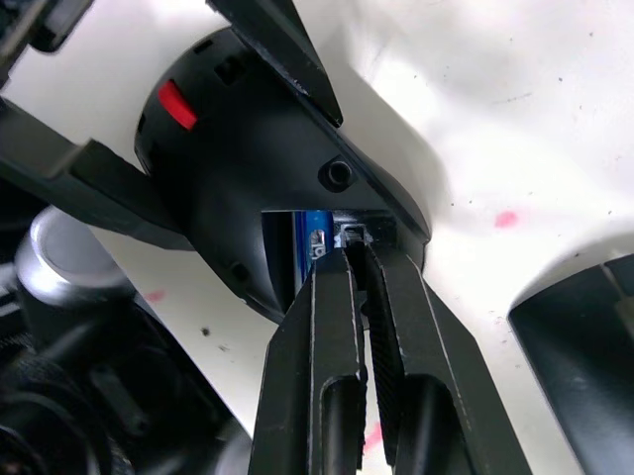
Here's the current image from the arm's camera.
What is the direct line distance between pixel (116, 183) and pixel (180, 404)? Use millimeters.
Approximately 253 millimeters.
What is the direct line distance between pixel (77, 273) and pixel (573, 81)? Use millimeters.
Approximately 325 millimeters.
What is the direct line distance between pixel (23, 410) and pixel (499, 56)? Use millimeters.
Approximately 311 millimeters.
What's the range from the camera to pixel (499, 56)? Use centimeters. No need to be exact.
Approximately 11 centimeters.
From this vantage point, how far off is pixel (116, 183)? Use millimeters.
Approximately 109 millimeters.
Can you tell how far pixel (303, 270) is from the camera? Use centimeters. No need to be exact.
Approximately 12 centimeters.
